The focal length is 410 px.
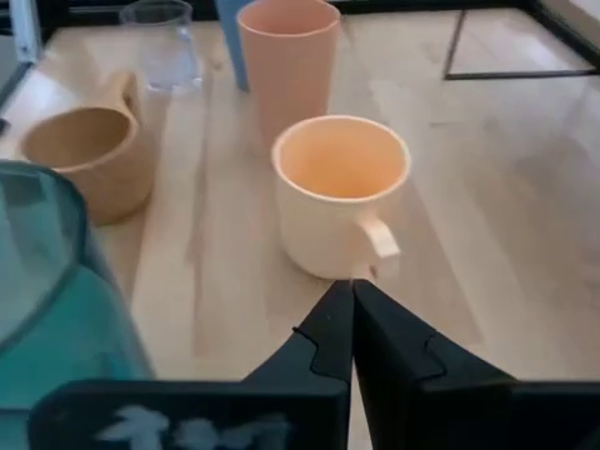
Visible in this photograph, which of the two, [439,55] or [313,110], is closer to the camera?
[313,110]

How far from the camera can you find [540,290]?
287 millimetres

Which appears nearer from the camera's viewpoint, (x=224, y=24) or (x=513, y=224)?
(x=513, y=224)

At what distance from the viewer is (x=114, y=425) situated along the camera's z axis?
0.117 feet

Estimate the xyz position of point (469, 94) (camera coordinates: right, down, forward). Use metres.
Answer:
(0.200, -0.154, 0.470)

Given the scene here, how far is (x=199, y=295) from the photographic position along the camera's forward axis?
28.8 centimetres

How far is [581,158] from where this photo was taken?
0.389m

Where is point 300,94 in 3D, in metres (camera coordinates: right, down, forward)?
(0.001, -0.102, 0.316)

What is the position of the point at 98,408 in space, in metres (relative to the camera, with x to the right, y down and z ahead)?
(-0.017, 0.016, 0.035)

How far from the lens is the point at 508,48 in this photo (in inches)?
21.72

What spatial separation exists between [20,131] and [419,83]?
0.449 meters

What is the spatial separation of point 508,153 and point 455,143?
5.1cm

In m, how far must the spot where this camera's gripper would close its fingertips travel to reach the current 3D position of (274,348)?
0.166

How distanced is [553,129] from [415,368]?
1.505 feet

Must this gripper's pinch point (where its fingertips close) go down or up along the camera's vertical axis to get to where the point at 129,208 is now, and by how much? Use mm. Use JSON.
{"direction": "up", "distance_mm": 33}

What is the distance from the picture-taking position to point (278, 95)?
0.317 meters

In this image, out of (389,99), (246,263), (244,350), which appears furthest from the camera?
(389,99)

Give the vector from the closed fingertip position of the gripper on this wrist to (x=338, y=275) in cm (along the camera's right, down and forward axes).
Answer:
(1.3, 1.6, 16.7)

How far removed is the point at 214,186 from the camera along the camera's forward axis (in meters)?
0.366

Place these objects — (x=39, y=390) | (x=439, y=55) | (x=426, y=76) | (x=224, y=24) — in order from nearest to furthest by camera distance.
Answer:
(x=39, y=390), (x=224, y=24), (x=426, y=76), (x=439, y=55)

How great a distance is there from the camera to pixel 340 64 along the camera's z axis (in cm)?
52.1

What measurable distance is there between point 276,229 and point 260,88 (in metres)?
0.113

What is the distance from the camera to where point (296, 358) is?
2.49 inches

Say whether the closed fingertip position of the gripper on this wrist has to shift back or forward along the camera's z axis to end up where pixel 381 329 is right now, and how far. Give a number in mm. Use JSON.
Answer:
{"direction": "back", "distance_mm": 35}

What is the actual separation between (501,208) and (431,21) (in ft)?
1.318

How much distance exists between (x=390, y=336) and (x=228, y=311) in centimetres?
22.2

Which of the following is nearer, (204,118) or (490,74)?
(204,118)
